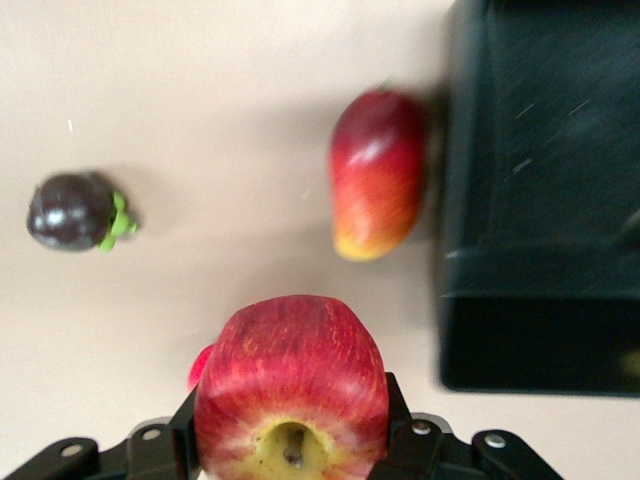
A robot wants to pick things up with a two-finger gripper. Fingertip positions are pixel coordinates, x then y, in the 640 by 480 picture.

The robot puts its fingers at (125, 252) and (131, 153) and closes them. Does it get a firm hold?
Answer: No

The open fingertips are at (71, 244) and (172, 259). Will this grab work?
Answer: No

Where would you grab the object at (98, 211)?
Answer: [[81, 158], [89, 256]]

